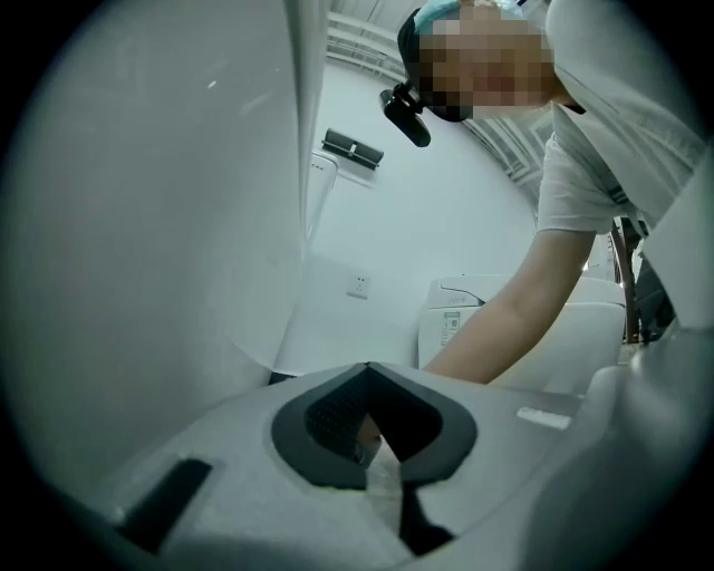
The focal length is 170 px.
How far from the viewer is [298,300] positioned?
1.785 ft

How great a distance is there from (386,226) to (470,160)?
1384mm

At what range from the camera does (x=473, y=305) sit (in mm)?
406

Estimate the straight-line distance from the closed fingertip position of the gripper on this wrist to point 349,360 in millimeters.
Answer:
519

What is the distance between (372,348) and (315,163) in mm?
625

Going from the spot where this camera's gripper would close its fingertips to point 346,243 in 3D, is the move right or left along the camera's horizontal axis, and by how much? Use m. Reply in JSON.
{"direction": "left", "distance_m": 0.077}

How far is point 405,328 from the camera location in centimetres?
67.5

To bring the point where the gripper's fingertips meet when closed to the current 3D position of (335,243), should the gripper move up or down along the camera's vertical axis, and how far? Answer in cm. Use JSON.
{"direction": "up", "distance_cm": 20.0}

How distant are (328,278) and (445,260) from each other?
61.3cm

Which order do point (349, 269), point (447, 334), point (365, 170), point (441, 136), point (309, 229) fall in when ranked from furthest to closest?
1. point (441, 136)
2. point (365, 170)
3. point (349, 269)
4. point (447, 334)
5. point (309, 229)

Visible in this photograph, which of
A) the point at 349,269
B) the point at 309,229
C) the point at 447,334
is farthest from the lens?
the point at 349,269

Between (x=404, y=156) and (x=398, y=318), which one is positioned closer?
(x=398, y=318)

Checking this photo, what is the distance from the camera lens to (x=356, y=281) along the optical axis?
24.78 inches

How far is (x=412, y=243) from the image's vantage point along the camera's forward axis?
762mm

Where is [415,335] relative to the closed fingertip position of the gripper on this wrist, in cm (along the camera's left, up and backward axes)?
(-21.3, -17.6, -57.8)

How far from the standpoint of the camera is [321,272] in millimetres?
589

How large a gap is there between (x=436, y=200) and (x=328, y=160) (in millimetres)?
746

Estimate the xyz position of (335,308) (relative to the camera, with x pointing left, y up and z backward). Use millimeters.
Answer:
(102, -94, -585)

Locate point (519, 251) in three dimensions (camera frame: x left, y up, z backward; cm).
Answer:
(-150.8, 29.7, -128.0)

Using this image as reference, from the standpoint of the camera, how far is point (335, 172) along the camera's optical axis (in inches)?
15.91

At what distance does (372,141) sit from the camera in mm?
801

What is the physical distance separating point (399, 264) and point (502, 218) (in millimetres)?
1343

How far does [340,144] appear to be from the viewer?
2.144 feet

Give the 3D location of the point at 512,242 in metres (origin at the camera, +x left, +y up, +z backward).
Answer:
(-1.376, 0.367, -1.241)

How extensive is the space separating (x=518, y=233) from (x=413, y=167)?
4.609ft

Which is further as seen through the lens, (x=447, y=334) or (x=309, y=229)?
(x=447, y=334)

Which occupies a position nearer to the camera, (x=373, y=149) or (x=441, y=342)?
(x=441, y=342)
